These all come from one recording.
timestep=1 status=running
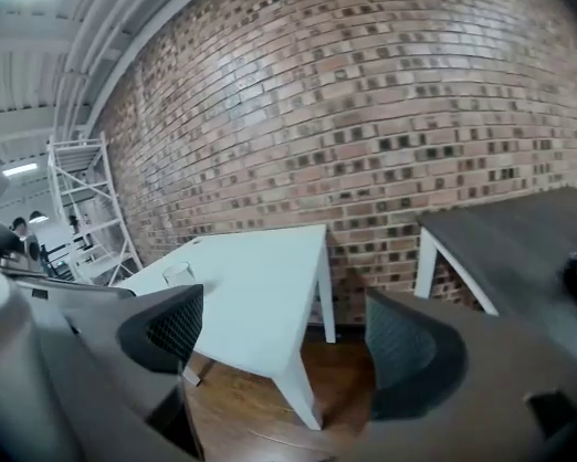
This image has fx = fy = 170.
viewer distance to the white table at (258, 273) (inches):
19.0
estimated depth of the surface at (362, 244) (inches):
28.3
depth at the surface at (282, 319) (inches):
12.2
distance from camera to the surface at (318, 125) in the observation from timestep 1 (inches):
22.4
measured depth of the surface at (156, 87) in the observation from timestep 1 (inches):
26.5
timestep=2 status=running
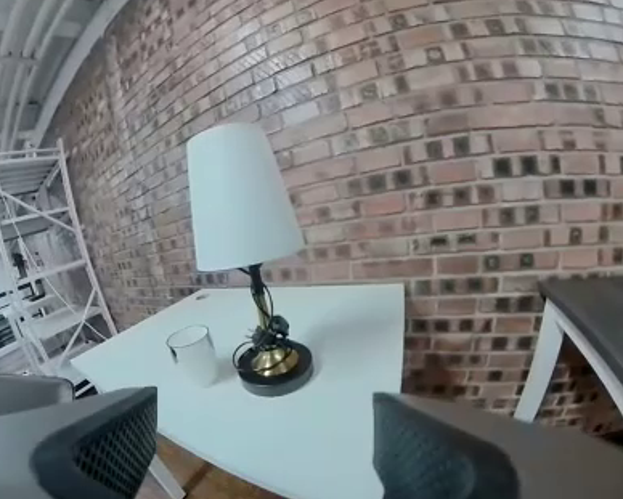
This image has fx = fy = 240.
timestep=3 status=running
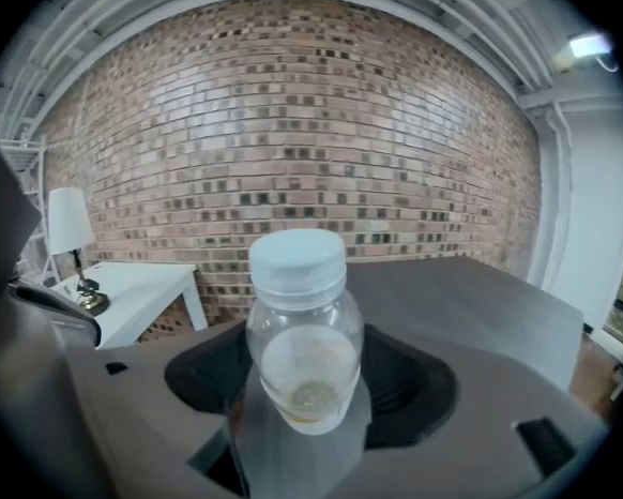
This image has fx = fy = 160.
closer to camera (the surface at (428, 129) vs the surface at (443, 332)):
surface at (443, 332)
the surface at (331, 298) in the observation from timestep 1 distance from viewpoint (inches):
31.7
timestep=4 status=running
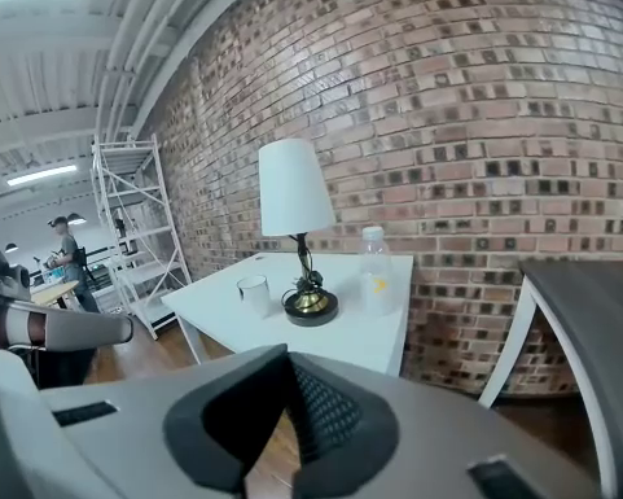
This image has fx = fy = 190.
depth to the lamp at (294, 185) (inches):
13.1
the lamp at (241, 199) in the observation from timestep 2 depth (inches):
10.7
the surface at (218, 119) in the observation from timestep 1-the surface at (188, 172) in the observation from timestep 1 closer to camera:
surface at (218, 119) in the observation from timestep 1
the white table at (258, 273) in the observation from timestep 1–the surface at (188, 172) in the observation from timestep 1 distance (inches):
30.4
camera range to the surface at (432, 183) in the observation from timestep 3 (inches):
27.1
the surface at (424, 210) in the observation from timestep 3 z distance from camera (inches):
28.4
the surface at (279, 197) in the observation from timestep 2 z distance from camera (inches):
11.8
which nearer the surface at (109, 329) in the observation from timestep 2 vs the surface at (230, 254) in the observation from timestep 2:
surface at (230, 254) in the observation from timestep 2
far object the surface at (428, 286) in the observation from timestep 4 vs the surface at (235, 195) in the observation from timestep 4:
surface at (235, 195) in the observation from timestep 4
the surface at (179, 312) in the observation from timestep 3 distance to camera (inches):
28.6
